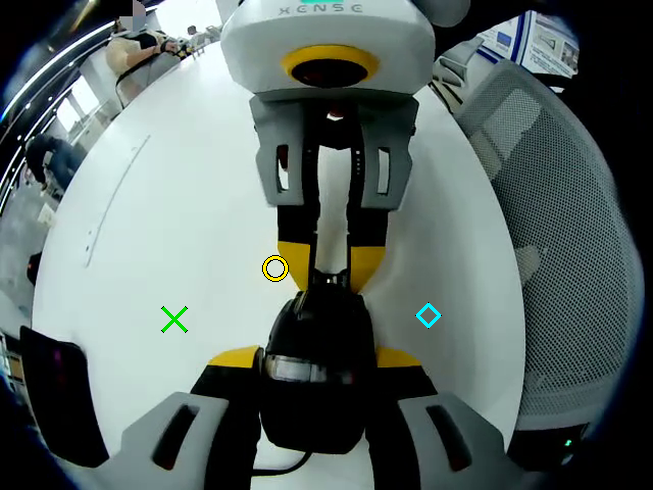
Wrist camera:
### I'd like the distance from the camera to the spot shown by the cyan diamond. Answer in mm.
159

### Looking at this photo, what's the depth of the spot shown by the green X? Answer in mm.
160

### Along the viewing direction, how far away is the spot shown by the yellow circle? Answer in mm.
177

